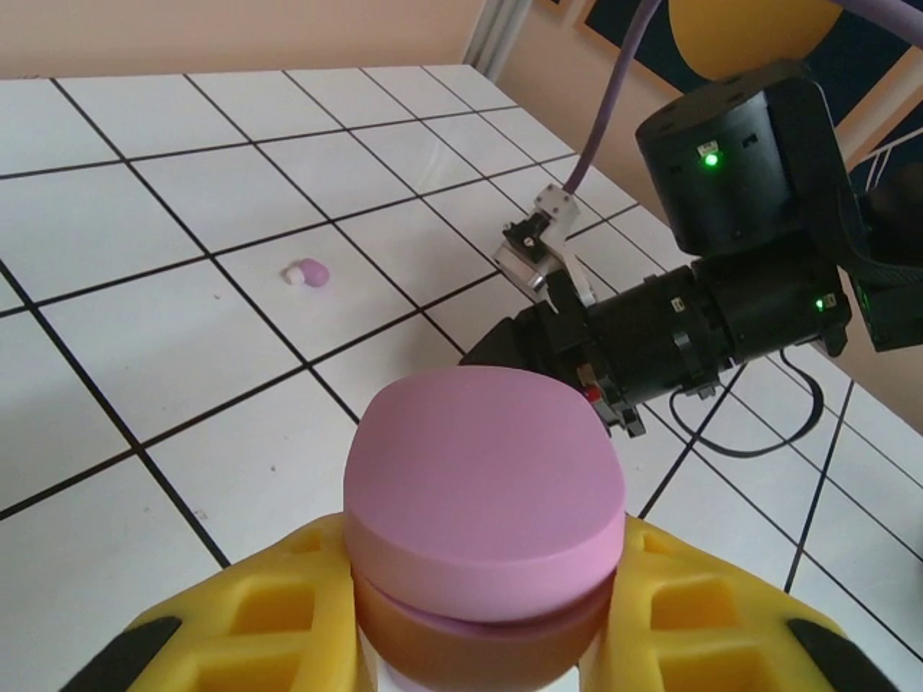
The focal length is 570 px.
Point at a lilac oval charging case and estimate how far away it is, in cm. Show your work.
Position in the image: (485, 483)
Opposite edges: (345, 494), (623, 494)
Span in pixels = 623 − 345 = 278 px
Actual span ≈ 3.6 cm
Depth = focal length × actual span / span in pixels = 570 × 3.6 / 278 = 7.4 cm
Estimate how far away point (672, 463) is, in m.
0.41
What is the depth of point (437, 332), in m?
0.40
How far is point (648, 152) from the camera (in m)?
0.24
